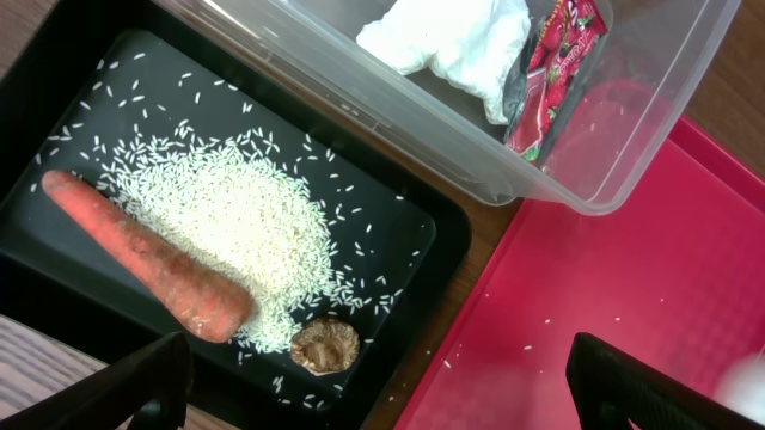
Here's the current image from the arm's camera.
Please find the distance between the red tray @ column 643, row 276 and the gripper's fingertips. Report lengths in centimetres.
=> 31.7 centimetres.
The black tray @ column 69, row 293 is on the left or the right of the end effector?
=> Left.
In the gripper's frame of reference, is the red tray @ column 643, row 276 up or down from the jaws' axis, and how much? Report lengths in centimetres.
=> 11.5 centimetres down.
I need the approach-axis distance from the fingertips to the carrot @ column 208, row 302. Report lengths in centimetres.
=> 10.9 centimetres.
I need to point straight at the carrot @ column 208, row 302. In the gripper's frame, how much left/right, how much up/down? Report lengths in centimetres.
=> 10.1 centimetres left, 7.2 centimetres down.
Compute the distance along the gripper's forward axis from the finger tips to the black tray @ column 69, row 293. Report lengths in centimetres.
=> 12.3 centimetres.
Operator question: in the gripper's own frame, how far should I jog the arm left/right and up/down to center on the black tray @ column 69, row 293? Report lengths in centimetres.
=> 19.6 centimetres left, 7.7 centimetres down.
